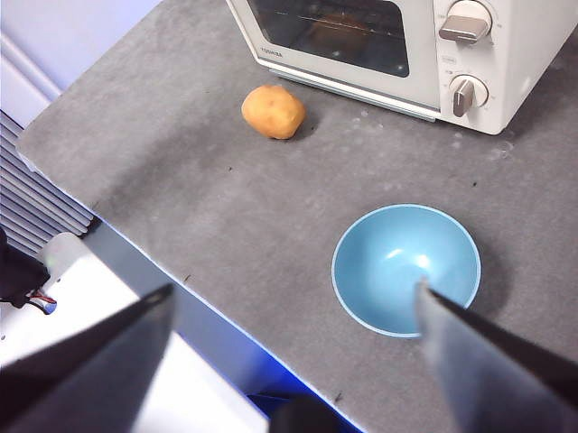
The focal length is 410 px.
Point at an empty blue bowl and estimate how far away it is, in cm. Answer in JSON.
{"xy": [406, 267], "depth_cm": 39.7}
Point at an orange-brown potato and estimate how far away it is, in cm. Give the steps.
Position in the image: (273, 110)
Edge pixels: (247, 94), (298, 128)
Span in pixels = √((298 - 247)² + (128 - 94)²) = 61 px
Real span ≈ 8.1 cm
Depth = focal length × real span / span in pixels = 410 × 8.1 / 61 = 54.4 cm
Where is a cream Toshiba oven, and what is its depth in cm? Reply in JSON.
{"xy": [379, 41], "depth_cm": 41.0}
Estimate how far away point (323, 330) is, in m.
0.393
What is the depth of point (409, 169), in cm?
45.3
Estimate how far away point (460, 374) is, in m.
0.105
